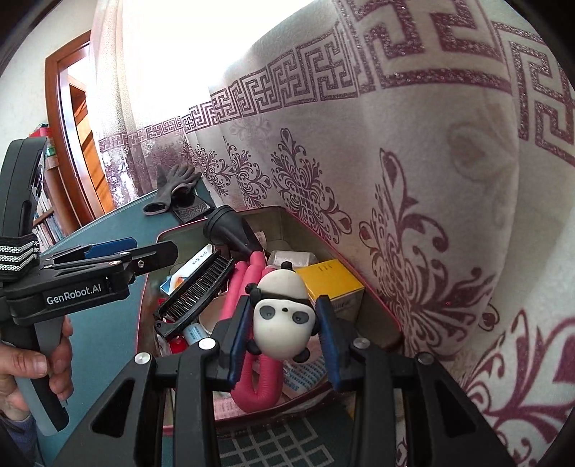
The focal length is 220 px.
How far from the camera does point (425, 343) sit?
0.241 ft

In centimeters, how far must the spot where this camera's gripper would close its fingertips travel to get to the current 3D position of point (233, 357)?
6.0

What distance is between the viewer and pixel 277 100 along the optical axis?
0.17 m

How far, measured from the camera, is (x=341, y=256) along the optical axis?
7.67 inches

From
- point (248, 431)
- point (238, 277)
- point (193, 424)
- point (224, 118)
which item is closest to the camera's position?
point (193, 424)

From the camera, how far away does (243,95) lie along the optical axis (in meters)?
0.20

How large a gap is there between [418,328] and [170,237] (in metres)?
0.28

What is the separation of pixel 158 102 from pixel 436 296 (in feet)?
2.71

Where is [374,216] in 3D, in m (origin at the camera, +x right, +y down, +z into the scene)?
(0.059, -0.019, 0.134)

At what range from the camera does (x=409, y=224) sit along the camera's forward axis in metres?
0.07

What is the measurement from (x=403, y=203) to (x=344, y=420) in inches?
6.04

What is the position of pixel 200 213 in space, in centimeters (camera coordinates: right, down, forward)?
(-16.8, -6.6, 42.0)

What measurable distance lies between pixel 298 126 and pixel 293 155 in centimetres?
3.5

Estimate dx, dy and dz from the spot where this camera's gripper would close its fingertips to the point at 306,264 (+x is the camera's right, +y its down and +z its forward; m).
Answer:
(0.022, -0.018, 0.095)

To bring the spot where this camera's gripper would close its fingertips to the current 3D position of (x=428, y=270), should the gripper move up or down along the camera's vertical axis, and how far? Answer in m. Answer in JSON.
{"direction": "up", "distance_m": 0.028}

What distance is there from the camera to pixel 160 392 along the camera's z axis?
0.06 meters

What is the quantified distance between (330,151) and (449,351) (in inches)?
5.60

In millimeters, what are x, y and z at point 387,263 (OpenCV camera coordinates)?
(61, 10, 119)

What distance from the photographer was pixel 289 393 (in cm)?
12.9

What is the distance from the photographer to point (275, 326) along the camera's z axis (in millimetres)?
96

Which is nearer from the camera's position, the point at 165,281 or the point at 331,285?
the point at 331,285

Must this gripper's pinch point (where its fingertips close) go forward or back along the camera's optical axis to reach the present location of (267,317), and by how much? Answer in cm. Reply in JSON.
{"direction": "back", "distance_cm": 2.9}

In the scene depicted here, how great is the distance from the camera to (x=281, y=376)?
0.12 m

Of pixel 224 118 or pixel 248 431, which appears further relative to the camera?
pixel 224 118

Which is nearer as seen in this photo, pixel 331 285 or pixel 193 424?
pixel 193 424

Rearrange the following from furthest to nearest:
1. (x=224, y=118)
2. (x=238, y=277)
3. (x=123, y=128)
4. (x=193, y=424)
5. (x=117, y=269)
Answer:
(x=123, y=128) > (x=224, y=118) > (x=238, y=277) > (x=117, y=269) > (x=193, y=424)
